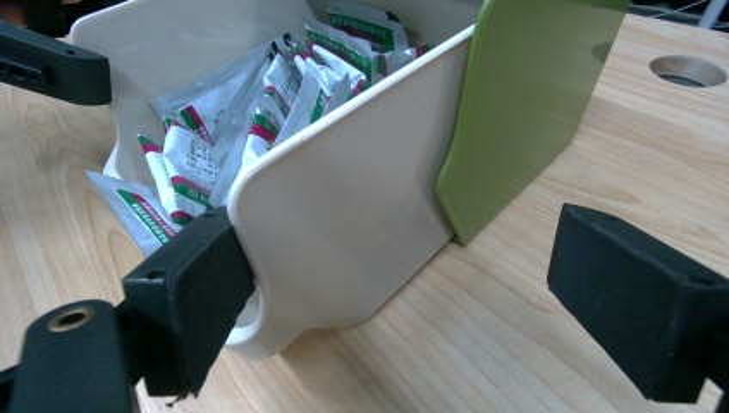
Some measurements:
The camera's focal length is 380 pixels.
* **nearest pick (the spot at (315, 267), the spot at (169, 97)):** the spot at (315, 267)
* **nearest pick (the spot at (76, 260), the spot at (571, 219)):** the spot at (571, 219)
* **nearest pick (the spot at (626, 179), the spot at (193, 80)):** the spot at (193, 80)
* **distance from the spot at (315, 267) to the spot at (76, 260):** 7.3 inches
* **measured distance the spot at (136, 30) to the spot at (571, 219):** 7.2 inches
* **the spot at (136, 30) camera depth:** 6.3 inches
